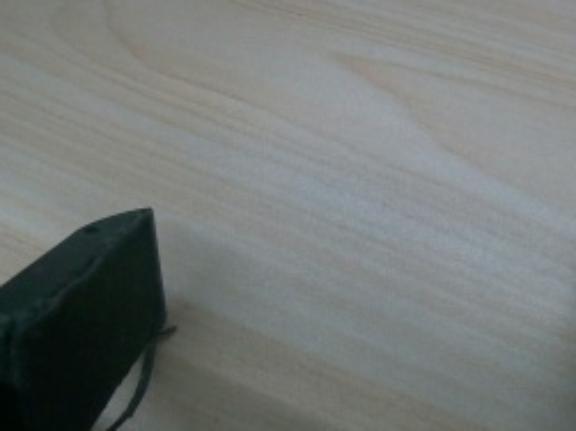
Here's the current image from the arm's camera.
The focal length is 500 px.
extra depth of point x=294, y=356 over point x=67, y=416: 0.03 metres
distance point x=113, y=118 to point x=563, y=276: 0.11 metres
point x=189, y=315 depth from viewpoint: 0.10 metres
